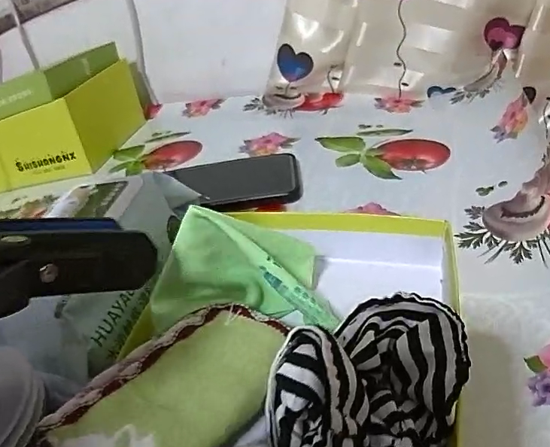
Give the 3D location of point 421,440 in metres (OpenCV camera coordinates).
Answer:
(0.055, 0.078, 0.151)

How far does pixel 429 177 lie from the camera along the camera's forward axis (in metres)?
0.366

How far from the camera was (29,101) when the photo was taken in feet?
1.460

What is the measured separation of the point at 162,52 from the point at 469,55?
1.248ft

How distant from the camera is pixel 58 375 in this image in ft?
0.655

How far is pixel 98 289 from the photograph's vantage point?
13.2 cm

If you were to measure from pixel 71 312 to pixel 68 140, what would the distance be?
32.2cm

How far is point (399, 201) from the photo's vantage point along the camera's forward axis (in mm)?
345

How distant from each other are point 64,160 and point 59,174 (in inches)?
0.88

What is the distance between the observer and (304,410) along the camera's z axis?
0.157m

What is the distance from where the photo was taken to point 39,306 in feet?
0.699

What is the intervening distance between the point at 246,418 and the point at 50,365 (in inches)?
4.07

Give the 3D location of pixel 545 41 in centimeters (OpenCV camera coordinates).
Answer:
(26.9, -20.8, 39.8)

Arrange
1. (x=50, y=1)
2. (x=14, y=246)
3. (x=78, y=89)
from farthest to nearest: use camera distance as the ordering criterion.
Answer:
(x=50, y=1) → (x=78, y=89) → (x=14, y=246)

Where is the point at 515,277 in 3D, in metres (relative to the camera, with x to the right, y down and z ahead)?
(0.142, 0.025, 0.248)

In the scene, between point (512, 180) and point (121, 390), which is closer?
point (121, 390)

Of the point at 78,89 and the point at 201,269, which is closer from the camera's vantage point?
the point at 201,269

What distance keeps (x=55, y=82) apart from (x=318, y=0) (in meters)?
0.287

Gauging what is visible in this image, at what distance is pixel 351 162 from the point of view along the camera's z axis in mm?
407

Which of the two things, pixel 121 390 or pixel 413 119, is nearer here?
pixel 121 390

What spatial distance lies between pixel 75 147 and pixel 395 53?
0.356m

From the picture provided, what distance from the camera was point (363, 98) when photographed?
53.6 cm

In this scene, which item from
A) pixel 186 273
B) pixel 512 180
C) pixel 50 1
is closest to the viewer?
pixel 186 273
